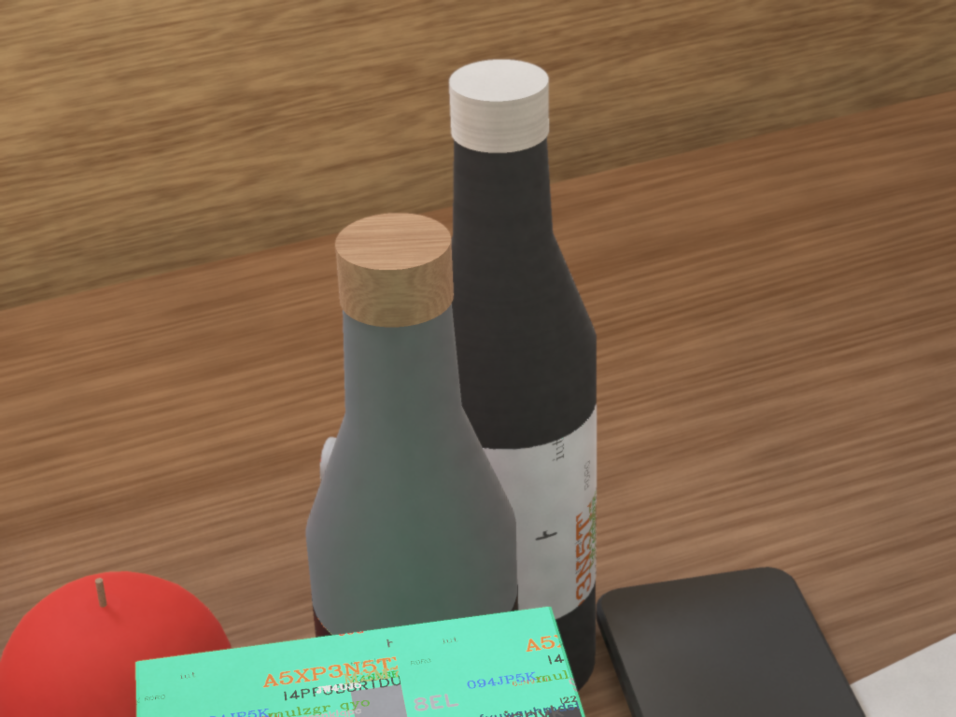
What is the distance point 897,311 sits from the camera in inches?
35.29

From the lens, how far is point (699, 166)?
1026 millimetres

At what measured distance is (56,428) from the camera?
83.6 centimetres

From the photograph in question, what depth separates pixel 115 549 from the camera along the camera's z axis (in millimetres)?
763

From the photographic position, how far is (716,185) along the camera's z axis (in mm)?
1008

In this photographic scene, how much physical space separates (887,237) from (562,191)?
0.560ft

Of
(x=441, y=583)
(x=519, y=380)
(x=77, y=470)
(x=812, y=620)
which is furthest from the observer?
(x=77, y=470)

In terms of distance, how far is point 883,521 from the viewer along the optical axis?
763mm

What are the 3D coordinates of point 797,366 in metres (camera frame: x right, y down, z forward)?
(0.144, 0.004, 0.859)

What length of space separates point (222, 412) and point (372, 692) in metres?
0.445

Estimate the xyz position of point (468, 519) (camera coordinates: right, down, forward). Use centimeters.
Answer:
(-0.3, 4.4, 52.0)

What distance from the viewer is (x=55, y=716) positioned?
1.976 feet

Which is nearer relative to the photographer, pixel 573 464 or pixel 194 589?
pixel 573 464

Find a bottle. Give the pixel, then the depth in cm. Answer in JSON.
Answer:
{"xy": [405, 451], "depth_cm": 50.9}

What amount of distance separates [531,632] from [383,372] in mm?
100

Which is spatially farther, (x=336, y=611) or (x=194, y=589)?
(x=194, y=589)

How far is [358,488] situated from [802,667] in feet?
0.763

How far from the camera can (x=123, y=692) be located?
0.602 metres
